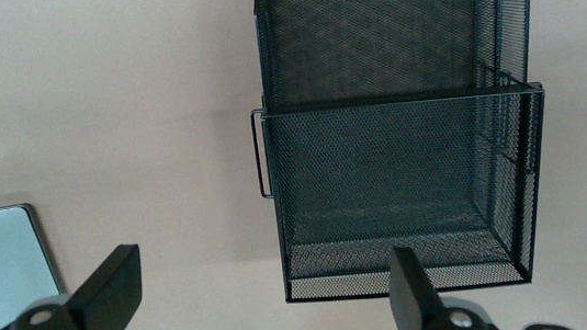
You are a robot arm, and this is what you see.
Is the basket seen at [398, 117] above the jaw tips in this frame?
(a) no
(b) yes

b

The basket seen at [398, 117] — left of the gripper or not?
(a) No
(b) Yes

a

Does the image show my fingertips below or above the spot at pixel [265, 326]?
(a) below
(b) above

b

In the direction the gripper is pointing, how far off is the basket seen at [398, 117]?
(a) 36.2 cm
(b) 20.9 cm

a

